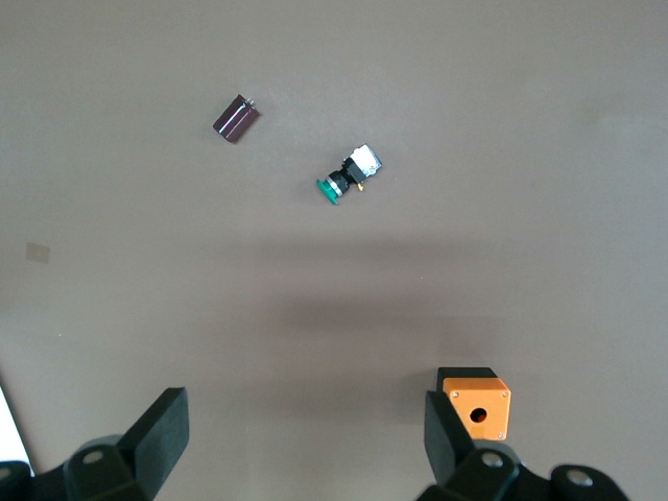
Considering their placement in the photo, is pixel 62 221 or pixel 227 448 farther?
pixel 227 448

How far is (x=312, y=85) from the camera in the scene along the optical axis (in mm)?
490

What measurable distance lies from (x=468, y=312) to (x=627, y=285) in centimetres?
21.9

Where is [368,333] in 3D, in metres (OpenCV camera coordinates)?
(0.044, 0.111, 0.553)

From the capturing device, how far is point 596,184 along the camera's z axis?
515mm

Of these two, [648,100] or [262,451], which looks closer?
[648,100]

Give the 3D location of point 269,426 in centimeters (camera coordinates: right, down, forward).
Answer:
(-9.6, 25.1, 57.8)

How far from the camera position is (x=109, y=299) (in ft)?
1.772

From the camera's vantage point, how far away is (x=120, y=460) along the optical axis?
0.357 feet

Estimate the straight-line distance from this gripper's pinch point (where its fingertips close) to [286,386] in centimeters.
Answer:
42.7

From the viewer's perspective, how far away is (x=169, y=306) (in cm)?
54.3

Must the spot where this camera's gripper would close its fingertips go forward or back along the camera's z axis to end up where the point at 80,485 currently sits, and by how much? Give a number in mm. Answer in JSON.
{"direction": "back", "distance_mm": 68}

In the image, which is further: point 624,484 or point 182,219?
point 624,484

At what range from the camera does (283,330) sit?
551 mm

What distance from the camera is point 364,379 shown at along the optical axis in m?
0.566

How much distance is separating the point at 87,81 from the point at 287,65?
246 millimetres

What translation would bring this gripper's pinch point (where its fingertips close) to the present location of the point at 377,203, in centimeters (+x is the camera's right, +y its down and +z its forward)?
(6.3, -12.3, 35.4)

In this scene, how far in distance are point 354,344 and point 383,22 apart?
0.410 m

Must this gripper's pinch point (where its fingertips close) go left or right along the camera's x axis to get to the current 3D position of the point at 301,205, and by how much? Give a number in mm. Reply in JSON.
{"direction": "left", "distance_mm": 35}

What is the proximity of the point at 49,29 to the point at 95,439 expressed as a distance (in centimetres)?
54.6

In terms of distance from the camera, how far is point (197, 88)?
49.0 centimetres

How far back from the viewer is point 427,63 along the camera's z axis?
48.6 centimetres

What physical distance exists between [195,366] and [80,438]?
0.207 m

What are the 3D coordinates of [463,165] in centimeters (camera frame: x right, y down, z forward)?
(16.1, -11.0, 51.0)

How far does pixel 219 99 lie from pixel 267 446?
0.480 m
